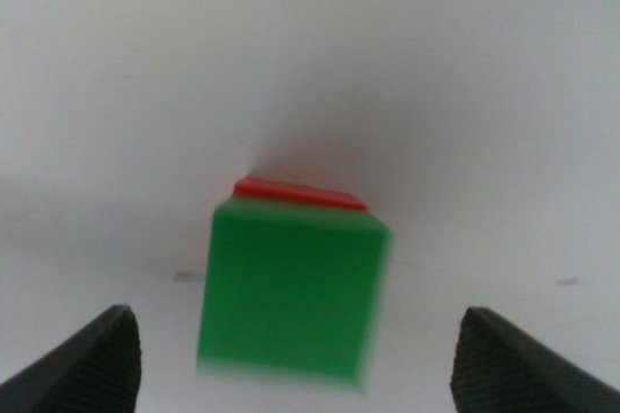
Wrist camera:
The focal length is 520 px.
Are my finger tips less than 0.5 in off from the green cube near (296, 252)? No
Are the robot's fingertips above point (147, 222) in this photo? No
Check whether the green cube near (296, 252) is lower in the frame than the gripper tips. No
